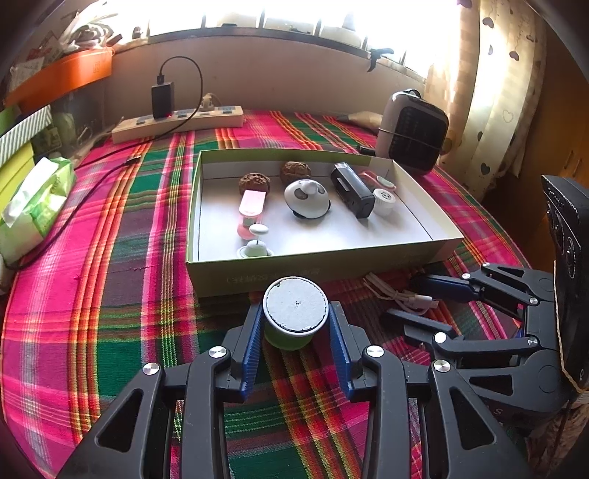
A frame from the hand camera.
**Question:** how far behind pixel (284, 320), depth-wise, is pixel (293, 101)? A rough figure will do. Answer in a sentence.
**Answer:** Along the viewing axis, pixel (293, 101) lies beyond pixel (284, 320) by 15 in.

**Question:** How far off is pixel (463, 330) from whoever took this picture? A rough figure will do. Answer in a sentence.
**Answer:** The photo places pixel (463, 330) at a depth of 6 in.

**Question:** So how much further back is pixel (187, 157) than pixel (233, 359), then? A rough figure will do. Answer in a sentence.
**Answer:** Measured from the camera, pixel (187, 157) sits behind pixel (233, 359) by 7 in.

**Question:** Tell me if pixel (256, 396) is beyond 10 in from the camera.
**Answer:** Nope

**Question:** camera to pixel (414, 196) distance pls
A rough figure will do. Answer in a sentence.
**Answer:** The distance from the camera to pixel (414, 196) is 10 in.

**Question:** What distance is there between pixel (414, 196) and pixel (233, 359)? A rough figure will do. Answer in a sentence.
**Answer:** Pixel (414, 196) and pixel (233, 359) are 10 in apart.

